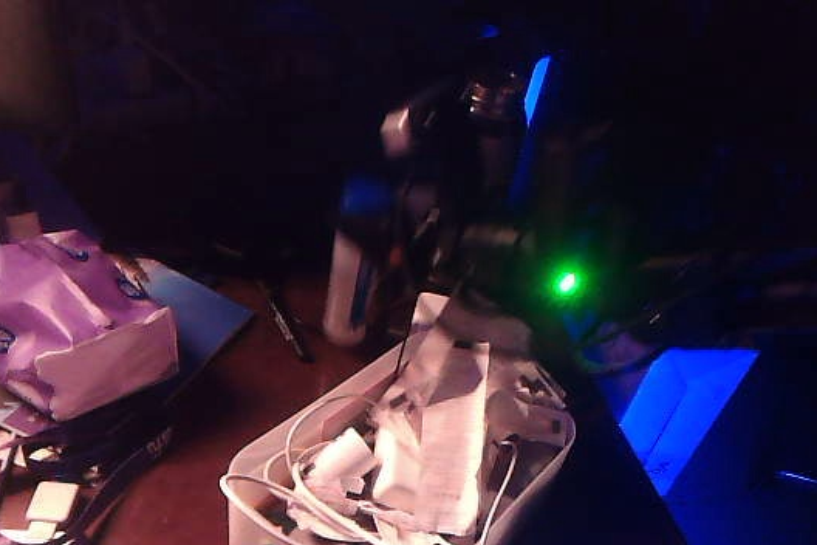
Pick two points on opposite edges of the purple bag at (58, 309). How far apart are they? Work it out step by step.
Physical size ≈ 13.8 cm
Edge pixels: (28, 239), (99, 405)
Size in the image = sqrt((99 - 28)^2 + (405 - 239)^2) = 181 px
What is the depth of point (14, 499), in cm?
47.5
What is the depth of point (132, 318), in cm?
50.6
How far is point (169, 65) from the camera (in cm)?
84.4
